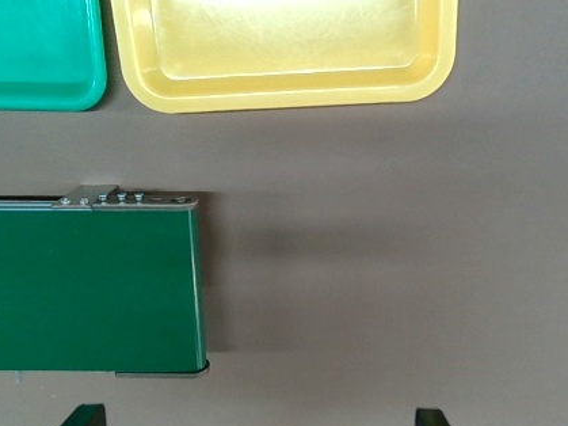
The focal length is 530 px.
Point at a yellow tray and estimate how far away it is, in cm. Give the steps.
Position in the image: (252, 4)
Endpoints: (113, 7), (456, 7)
Size in pixels = 456 - 113 = 343 px
Actual size ≈ 26.3 cm
Depth = focal length × actual size / size in pixels = 530 × 26.3 / 343 = 40.6 cm
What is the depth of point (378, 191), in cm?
47.7
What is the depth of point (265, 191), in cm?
47.8
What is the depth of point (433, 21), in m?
0.412
